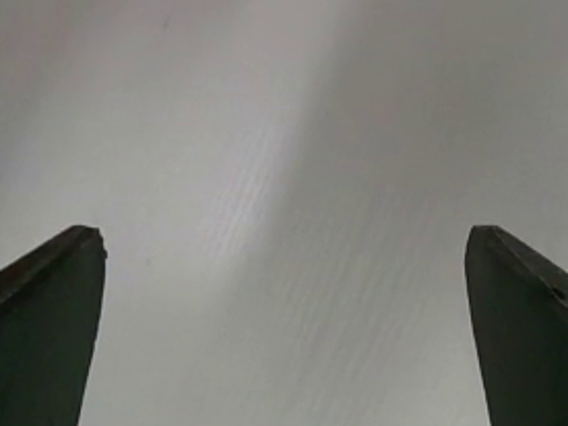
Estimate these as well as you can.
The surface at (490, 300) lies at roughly 5 in from the camera.
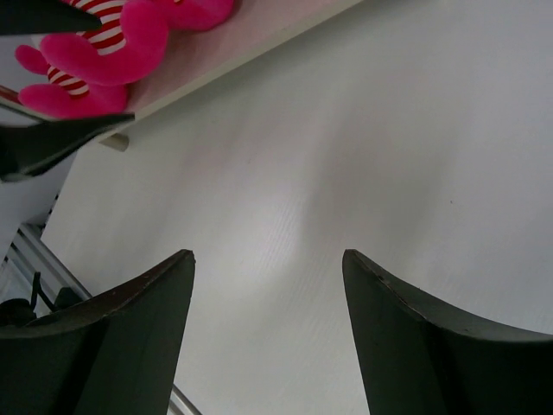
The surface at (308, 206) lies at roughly 14 in from the camera.
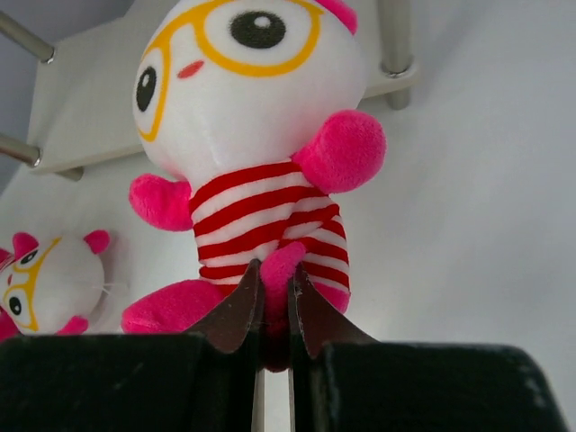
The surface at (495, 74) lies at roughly 14 in from the camera.
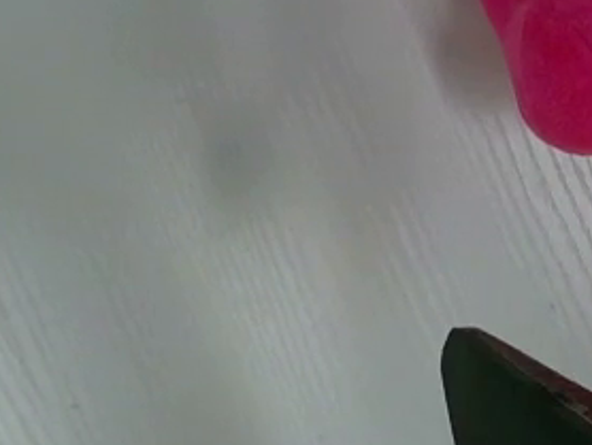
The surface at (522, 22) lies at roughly 7 in from the camera.
